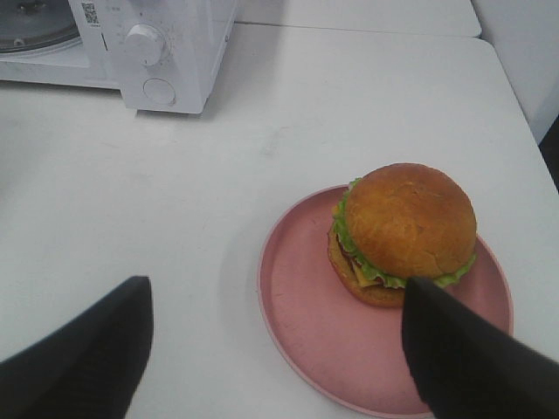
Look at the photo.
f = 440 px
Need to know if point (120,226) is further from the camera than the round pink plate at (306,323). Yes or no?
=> Yes
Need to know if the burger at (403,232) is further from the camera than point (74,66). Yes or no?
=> No
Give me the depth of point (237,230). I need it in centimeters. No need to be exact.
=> 43cm
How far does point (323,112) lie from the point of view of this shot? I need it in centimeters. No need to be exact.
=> 55cm
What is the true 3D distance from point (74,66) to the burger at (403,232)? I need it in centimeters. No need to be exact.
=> 40cm
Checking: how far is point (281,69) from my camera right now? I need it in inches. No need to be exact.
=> 24in
